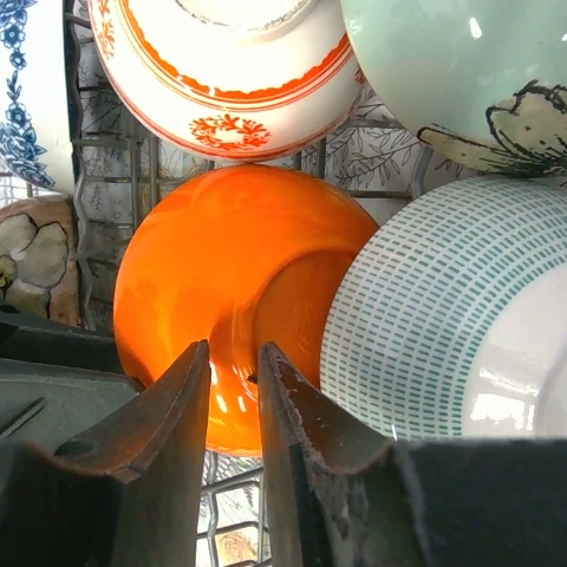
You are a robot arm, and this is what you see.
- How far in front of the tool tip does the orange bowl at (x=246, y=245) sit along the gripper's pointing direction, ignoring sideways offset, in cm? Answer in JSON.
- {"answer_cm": 3.2}
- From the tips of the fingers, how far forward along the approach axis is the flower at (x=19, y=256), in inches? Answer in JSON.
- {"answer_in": 4.1}
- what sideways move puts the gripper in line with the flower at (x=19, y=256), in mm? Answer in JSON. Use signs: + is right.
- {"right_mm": -113}
